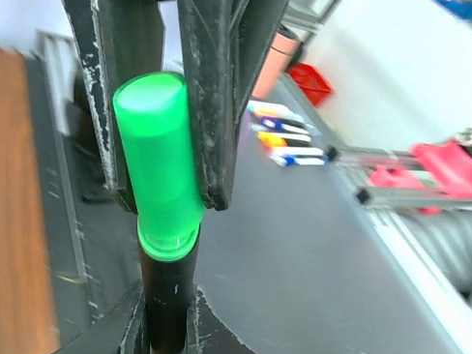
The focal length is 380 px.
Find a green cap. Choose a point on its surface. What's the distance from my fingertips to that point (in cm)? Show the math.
Where the fingertips would meet: pixel (169, 289), depth ≈ 14.8 cm
Green cap: pixel (150, 103), depth ≈ 7.5 cm
Ahead = object depth − fingertip depth = 7.5 − 14.8 = -7.3 cm
Right of the fingertips ≈ 0.0 cm
Down from the fingertips ≈ -4.9 cm
Total distance = √(ahead² + right² + down²) = √((-7.3)² + 0.0² + (-4.9)²) = 8.8 cm
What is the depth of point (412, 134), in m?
2.184
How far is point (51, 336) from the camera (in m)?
0.351
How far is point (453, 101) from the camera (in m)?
1.992
